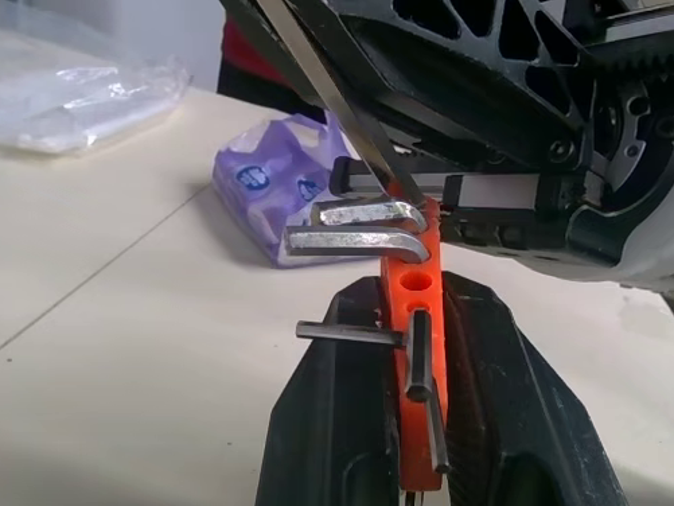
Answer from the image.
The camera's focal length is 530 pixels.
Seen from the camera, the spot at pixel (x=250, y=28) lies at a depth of 76 mm.
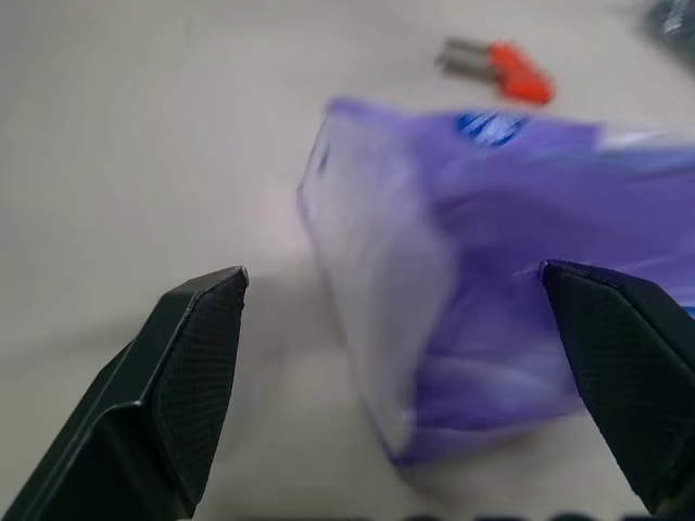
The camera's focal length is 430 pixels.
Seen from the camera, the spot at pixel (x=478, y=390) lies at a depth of 102 mm.
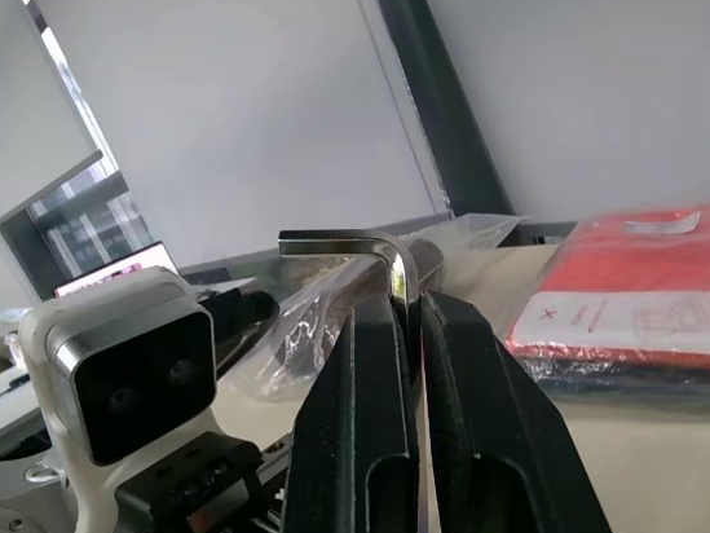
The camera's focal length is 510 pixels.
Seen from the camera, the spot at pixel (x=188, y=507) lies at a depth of 138 mm.
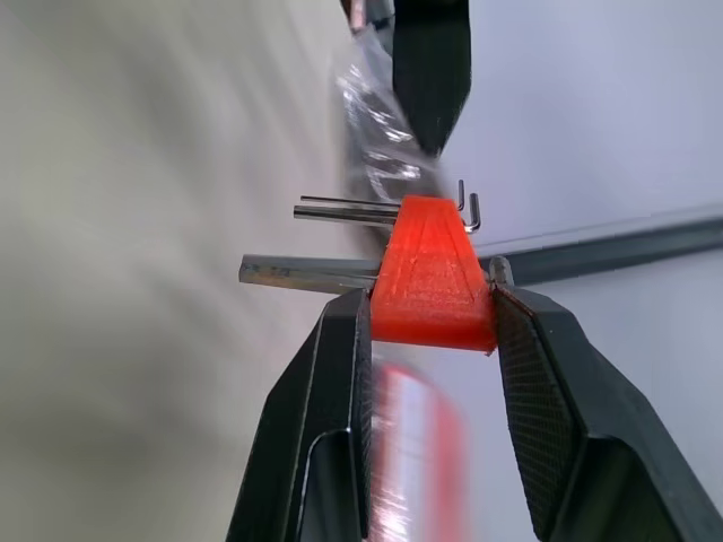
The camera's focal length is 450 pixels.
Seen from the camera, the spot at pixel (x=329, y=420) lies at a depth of 62 mm.
